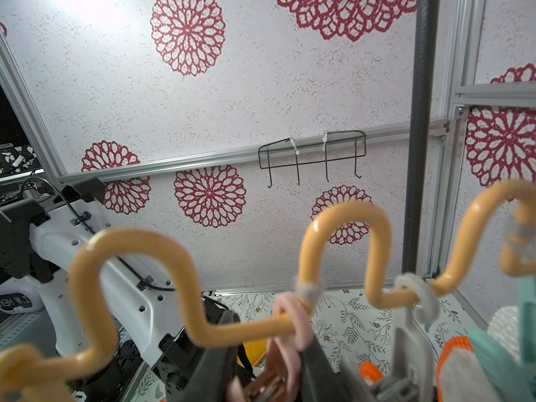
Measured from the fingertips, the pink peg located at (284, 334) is 0.022 metres away.
